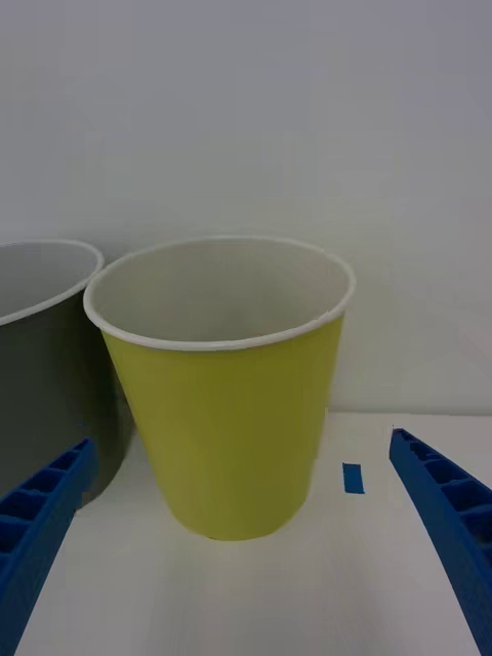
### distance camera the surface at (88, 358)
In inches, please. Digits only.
13.8

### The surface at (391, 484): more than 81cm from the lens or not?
no

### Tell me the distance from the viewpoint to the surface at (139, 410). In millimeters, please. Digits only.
301

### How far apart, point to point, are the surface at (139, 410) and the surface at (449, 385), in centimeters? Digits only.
37.1

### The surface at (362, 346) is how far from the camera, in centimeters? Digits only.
46.3

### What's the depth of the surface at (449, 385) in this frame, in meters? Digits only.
0.480

